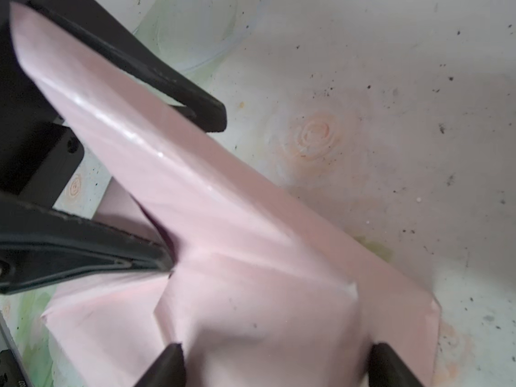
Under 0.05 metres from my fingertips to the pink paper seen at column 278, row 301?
yep

